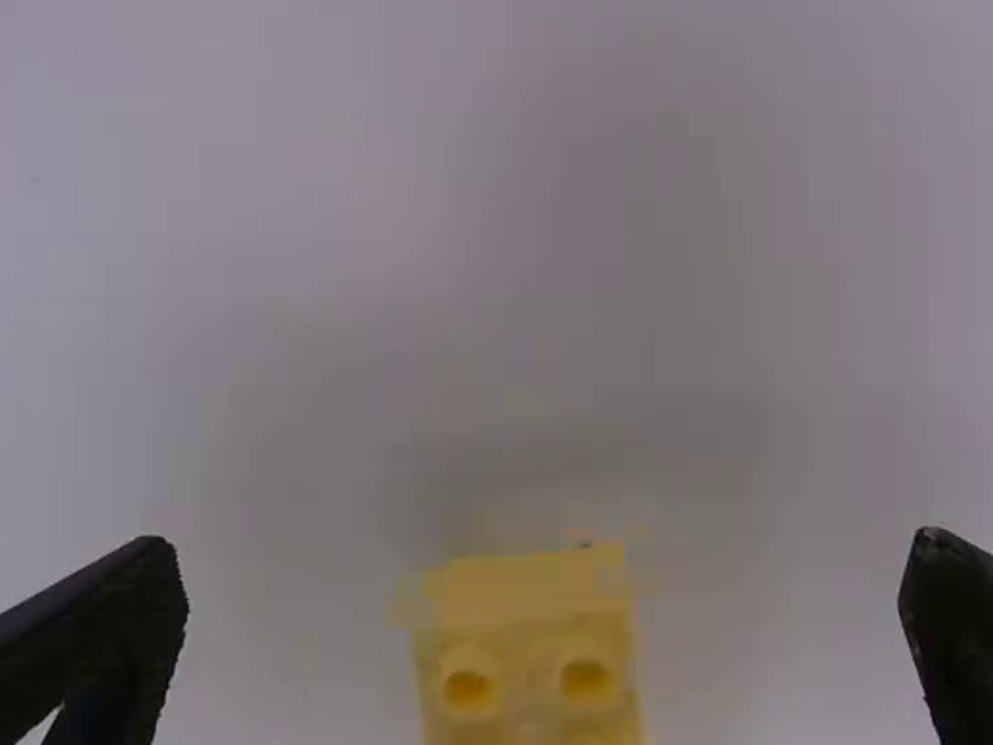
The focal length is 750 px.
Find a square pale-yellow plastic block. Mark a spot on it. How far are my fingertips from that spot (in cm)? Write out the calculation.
Where the fingertips would meet: pixel (540, 575), depth ≈ 9.5 cm
Square pale-yellow plastic block: pixel (526, 635), depth ≈ 10.0 cm
Ahead = object depth − fingertip depth = 10.0 − 9.5 = 0.5 cm
Right of the fingertips ≈ -0.2 cm
Down from the fingertips ≈ 1.0 cm
Straight-line distance = √(ahead² + right² + down²) = √(0.5² + (-0.2)² + 1.0²) = 1.1 cm
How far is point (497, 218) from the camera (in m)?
0.11
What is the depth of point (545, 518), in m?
0.12
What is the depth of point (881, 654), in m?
0.12
